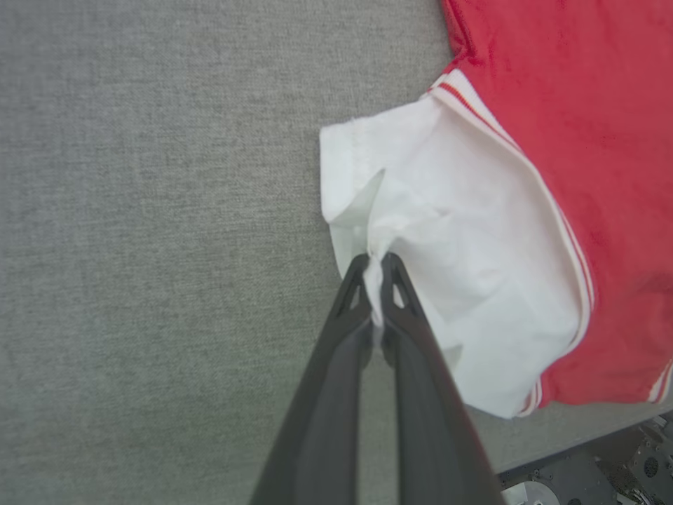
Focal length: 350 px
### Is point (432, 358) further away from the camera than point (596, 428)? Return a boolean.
False

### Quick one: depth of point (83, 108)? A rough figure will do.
119 mm.

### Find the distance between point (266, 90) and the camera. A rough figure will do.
The depth is 130 mm.

